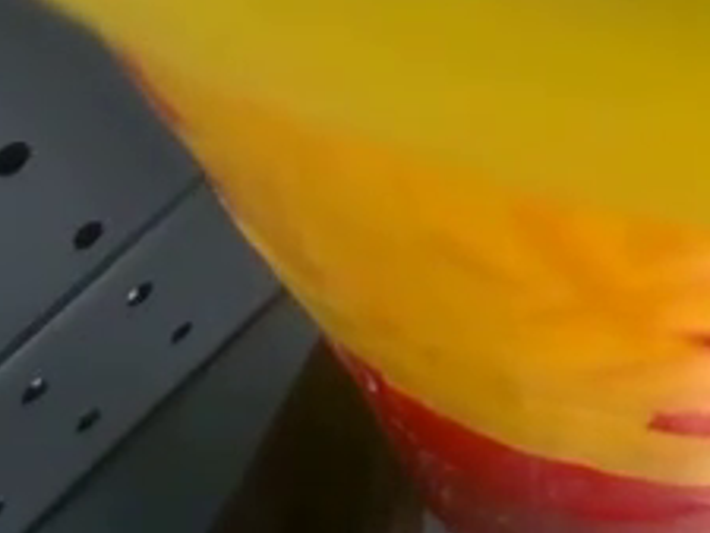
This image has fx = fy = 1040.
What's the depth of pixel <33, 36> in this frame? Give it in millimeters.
146 millimeters.
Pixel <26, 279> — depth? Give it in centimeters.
17.5 centimeters.
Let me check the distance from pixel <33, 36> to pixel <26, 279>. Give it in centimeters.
4.5 centimeters.
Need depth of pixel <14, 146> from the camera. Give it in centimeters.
15.8 centimeters.
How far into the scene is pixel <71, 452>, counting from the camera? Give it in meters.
0.212 meters.
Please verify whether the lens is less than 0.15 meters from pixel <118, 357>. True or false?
False.
